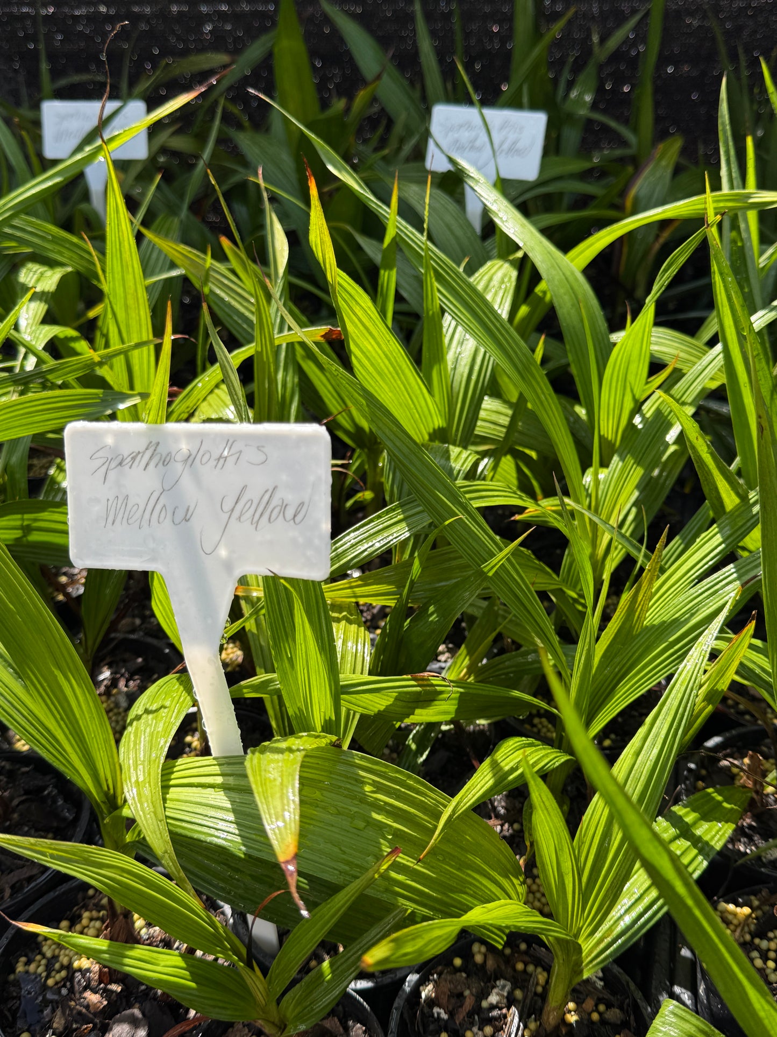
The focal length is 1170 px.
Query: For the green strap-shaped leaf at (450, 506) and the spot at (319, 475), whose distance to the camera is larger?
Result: the green strap-shaped leaf at (450, 506)
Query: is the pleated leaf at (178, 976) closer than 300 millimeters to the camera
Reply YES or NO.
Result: NO
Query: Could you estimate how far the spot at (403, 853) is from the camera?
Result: 404 millimeters
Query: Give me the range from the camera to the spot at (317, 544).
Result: 385 millimeters
